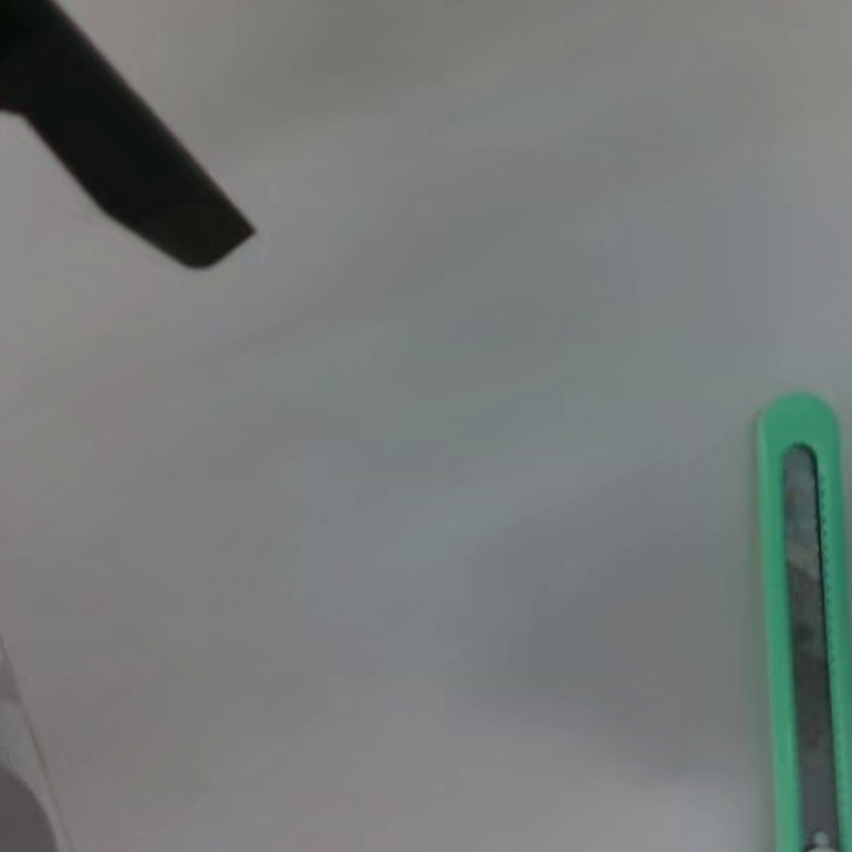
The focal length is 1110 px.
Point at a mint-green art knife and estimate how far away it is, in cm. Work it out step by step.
Position in the image: (803, 519)
Opposite edges: (766, 625), (847, 621)
Apparent size = sqrt((847 - 766)^2 + (625 - 621)^2) = 81 px
Actual size ≈ 1.4 cm
Distance from the camera = focal length * actual size / apparent size = 1110 * 1.4 / 81 = 19.2 cm
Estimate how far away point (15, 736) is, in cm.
21.3
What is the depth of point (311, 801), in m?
0.21
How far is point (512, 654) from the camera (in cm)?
20.9
